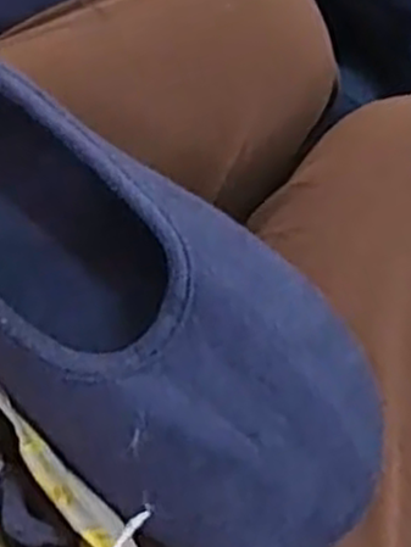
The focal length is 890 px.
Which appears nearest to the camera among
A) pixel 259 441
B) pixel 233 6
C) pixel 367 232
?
pixel 259 441

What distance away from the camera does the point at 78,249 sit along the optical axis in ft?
1.064

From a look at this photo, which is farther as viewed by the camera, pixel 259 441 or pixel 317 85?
pixel 317 85

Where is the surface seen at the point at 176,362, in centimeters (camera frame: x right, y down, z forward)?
(-0.9, 2.7, 29.0)

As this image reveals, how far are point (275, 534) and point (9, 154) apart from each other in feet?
0.517

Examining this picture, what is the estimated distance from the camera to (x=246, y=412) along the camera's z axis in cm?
29.0

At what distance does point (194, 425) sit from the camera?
28.8 centimetres

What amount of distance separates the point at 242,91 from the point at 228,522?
17.2 centimetres

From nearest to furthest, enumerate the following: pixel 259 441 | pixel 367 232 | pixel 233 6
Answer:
1. pixel 259 441
2. pixel 367 232
3. pixel 233 6

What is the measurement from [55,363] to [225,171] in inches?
4.94

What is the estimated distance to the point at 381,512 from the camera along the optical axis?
324 mm

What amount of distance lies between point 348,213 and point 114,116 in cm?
10.4

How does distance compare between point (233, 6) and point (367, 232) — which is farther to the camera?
point (233, 6)

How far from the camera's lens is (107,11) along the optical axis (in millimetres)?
370

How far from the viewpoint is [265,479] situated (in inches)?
11.44

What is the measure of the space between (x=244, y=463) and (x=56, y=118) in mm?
125

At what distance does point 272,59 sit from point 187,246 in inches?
4.86

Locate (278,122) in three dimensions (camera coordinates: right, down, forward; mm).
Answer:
(32, -67, 390)

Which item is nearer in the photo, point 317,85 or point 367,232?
point 367,232

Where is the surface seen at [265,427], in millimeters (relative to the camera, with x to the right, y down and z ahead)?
(19, 47, 290)

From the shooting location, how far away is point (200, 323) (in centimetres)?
29.0

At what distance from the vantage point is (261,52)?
14.78 inches

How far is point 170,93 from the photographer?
1.195 ft
